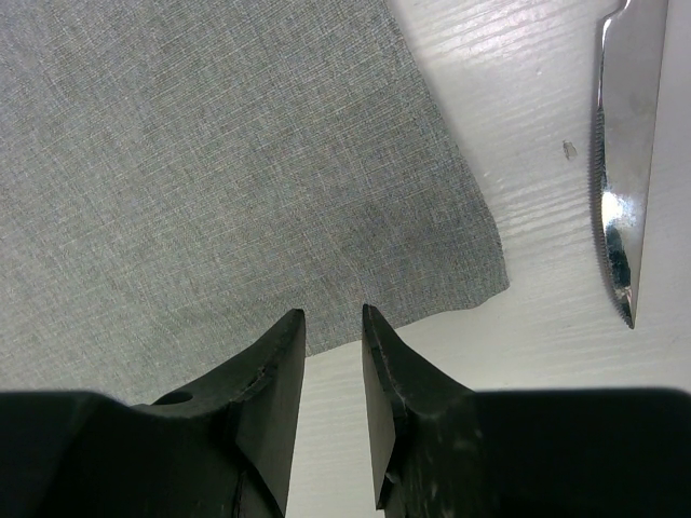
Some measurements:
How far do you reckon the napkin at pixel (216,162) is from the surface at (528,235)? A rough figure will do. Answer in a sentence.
The 3D distance between the napkin at pixel (216,162) and the surface at (528,235) comes to 132mm.
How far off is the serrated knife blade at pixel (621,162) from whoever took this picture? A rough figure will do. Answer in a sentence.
Measured from the camera, the serrated knife blade at pixel (621,162) is 149mm away.
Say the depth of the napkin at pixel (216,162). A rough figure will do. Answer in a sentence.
Relative to the camera, the napkin at pixel (216,162) sits at a depth of 182mm.
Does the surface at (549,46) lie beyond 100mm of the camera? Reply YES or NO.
YES
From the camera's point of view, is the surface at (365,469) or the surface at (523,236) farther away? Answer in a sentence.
Measured from the camera, the farther of the surface at (523,236) and the surface at (365,469) is the surface at (365,469).
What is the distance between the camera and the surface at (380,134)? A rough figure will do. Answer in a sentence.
The distance between the lens and the surface at (380,134) is 164mm.
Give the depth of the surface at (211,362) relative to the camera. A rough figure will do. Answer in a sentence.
The range from the camera to the surface at (211,362) is 221mm.
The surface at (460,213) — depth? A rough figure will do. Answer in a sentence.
The z-distance from the camera to the surface at (460,213) is 169mm.
